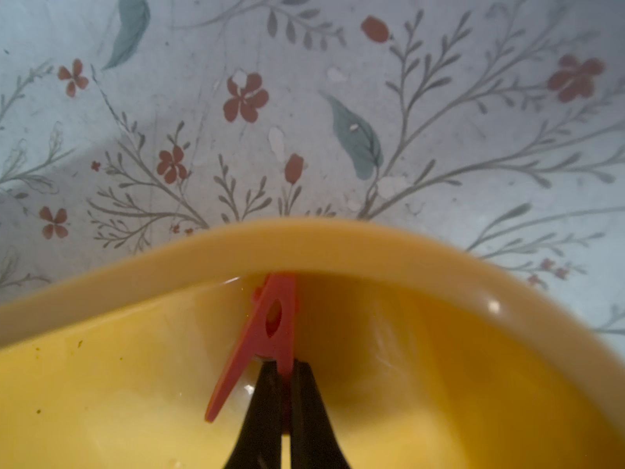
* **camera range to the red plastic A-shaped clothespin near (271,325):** 94 mm
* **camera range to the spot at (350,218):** 96 mm
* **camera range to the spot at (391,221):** 96 mm
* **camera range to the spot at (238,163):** 94 mm
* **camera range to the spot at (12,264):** 101 mm
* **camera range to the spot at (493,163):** 93 mm
